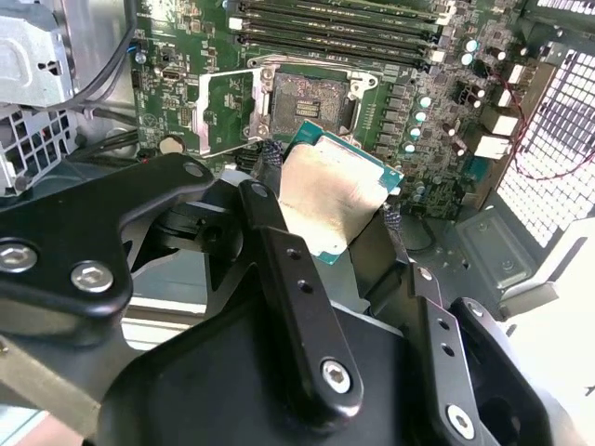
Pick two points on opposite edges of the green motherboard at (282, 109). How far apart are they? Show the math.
Actual size ~ 28.6 cm
Endpoints: (137, 109), (482, 109)
Size in the image = 482 - 137 = 345 px
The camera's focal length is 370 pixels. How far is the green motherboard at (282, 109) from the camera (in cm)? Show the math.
Distance from the camera = focal length * actual size / size in the image = 370 * 28.6 / 345 = 30.7 cm
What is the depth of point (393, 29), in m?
0.267
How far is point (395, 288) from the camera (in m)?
0.119
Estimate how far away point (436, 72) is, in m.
0.285
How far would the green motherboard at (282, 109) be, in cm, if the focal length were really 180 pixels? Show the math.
Distance from the camera = focal length * actual size / size in the image = 180 * 28.6 / 345 = 14.9 cm
